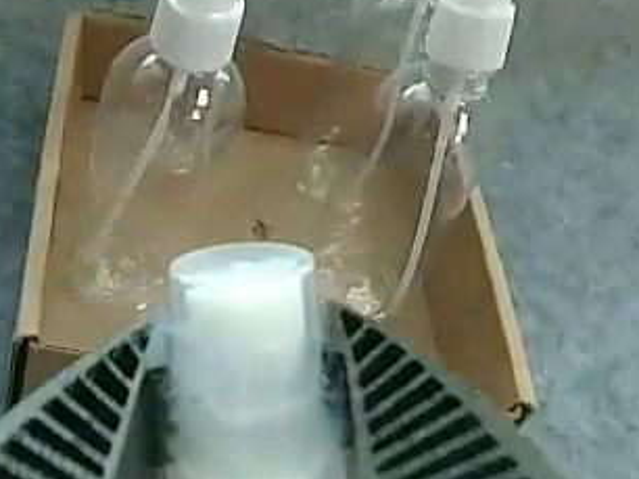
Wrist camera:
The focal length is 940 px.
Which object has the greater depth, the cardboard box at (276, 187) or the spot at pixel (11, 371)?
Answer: The cardboard box at (276, 187)
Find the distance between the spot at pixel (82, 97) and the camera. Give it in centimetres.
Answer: ~42.8 centimetres
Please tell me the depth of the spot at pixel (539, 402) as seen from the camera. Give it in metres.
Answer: ~0.383 metres
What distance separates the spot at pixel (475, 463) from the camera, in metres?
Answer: ~0.101 metres
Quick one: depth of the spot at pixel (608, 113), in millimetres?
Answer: ~525 millimetres
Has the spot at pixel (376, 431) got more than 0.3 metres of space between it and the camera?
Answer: No
